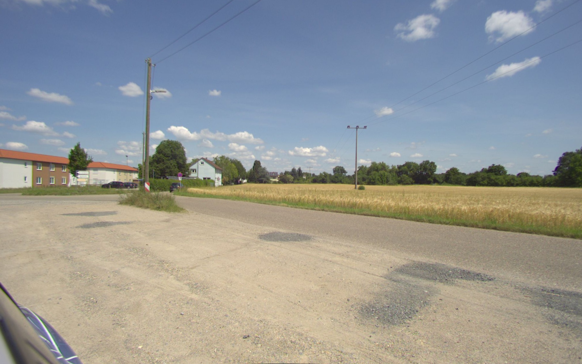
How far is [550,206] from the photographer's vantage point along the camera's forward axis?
35.2ft

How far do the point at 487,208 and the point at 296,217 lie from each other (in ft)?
22.3

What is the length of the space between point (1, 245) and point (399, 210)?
1299cm

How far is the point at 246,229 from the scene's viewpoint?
30.1ft

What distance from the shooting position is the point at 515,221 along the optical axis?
9997 millimetres

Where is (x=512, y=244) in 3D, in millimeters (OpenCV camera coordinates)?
(4989, 1365, 6675)

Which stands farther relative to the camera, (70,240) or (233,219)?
(233,219)

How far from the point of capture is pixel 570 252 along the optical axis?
591cm

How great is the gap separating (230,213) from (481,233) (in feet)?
30.1

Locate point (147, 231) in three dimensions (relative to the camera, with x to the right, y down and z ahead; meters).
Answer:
(-4.14, 1.45, 8.98)

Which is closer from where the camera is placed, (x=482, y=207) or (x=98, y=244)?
(x=98, y=244)

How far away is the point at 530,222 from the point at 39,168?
79476 mm

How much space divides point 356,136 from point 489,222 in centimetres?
5257

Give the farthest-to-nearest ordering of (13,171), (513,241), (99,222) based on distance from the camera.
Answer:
(13,171) → (99,222) → (513,241)

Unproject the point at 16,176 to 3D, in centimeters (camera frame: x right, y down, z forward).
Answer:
(-5070, -81, 5686)

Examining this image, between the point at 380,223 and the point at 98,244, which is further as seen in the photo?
the point at 380,223

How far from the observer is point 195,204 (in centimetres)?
1786

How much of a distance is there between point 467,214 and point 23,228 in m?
14.8

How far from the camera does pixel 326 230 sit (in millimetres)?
8705

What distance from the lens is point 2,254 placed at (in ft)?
20.2

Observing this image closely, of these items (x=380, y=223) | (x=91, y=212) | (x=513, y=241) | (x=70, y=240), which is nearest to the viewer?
(x=513, y=241)

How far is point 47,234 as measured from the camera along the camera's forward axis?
27.2 ft

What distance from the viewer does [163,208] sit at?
14.8 meters
